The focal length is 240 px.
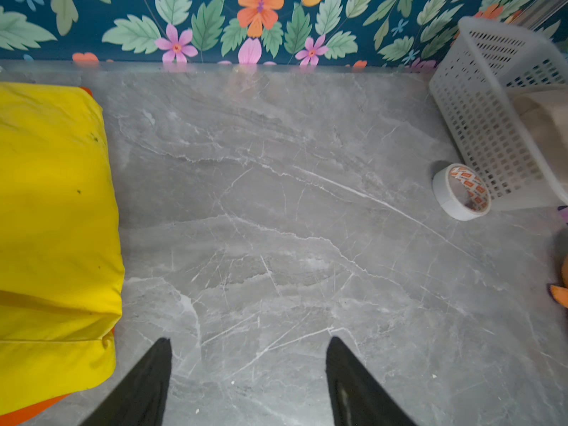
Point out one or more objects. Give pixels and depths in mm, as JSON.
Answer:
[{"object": "yellow shorts", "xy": [16, 221], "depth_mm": 167}]

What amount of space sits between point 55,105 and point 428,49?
69.4 centimetres

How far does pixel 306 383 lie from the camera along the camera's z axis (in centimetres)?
26.5

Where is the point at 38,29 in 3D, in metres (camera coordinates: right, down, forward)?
(-0.313, -0.220, 0.263)

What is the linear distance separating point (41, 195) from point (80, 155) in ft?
0.157

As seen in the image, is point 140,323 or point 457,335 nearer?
point 140,323

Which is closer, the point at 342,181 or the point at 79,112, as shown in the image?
the point at 79,112

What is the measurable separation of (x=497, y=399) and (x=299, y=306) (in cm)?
28.8

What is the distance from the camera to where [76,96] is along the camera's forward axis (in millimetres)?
225

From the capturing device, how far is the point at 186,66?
36.7cm

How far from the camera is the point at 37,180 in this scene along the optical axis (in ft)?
0.578

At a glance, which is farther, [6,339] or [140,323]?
[140,323]

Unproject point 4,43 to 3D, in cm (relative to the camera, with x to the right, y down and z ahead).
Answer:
(-35.9, -20.5, 25.8)

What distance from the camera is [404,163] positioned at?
1.476 feet

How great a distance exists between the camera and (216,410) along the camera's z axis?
8.80 inches

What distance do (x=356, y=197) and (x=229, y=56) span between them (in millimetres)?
307

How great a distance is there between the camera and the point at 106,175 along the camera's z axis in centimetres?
22.0

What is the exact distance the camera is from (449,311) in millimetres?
371
